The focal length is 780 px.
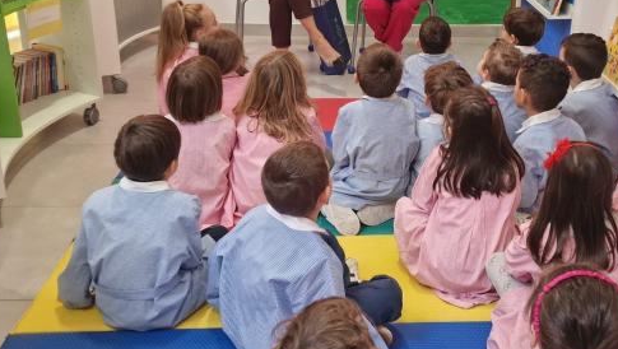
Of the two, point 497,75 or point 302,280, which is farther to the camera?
point 497,75

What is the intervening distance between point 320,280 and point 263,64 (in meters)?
1.13

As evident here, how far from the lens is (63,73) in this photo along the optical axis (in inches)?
162

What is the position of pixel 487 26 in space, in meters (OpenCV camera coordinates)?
(1.32, -1.10, 5.63)

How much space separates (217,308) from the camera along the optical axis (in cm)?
244

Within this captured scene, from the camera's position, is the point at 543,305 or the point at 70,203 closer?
the point at 543,305

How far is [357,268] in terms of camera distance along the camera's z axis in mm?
2601

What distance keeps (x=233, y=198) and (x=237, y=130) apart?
0.83 feet

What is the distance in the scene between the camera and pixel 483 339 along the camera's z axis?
226cm

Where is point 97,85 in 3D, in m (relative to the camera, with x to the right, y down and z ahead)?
(-1.08, -0.46, 4.12)

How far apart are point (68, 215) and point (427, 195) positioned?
1462 millimetres

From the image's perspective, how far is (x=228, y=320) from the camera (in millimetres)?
2241

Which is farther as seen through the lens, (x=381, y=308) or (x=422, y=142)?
(x=422, y=142)

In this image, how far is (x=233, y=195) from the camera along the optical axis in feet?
9.66

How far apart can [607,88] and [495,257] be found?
1341 mm

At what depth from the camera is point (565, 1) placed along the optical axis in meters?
4.21

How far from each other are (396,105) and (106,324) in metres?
1.33

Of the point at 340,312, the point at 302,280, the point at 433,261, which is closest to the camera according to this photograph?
the point at 340,312

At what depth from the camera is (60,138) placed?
3.96 meters

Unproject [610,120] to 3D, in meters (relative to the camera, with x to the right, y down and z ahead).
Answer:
(1.24, -0.22, 3.10)

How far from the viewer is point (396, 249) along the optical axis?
2.79 m

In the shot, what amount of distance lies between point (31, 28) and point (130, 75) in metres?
1.28

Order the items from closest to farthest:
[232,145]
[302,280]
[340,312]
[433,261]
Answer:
[340,312] < [302,280] < [433,261] < [232,145]
